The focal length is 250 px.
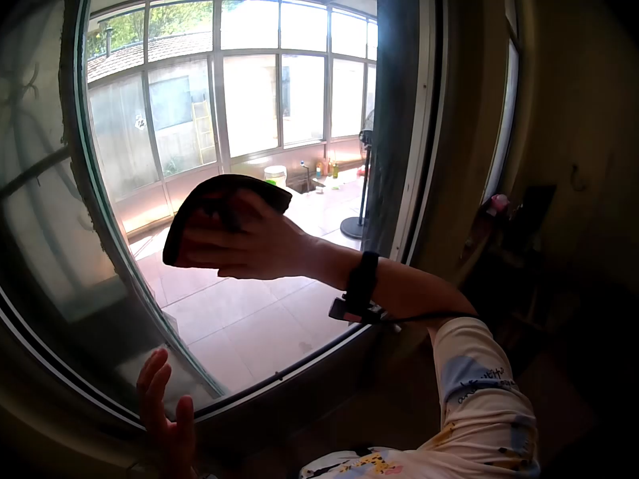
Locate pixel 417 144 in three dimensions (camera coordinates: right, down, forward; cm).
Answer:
(22.8, -22.1, 50.9)

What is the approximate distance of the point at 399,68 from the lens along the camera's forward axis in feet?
1.532

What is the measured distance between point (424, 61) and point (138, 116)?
6406mm

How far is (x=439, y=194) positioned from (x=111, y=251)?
0.681m

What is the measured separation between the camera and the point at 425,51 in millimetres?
385

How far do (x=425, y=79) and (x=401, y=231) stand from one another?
411mm

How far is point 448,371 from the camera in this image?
21.4cm

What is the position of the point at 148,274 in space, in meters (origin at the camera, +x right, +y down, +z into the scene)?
(-1.681, 0.337, 1.978)

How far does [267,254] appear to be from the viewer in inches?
11.47

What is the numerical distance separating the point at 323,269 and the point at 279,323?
59.70 inches

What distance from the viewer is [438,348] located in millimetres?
253

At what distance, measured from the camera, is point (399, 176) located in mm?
615

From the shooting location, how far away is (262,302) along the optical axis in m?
1.850

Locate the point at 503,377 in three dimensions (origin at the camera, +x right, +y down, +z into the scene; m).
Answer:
(0.190, 0.140, 0.168)

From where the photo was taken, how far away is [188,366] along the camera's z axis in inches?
22.34

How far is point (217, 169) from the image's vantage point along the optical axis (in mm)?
3192
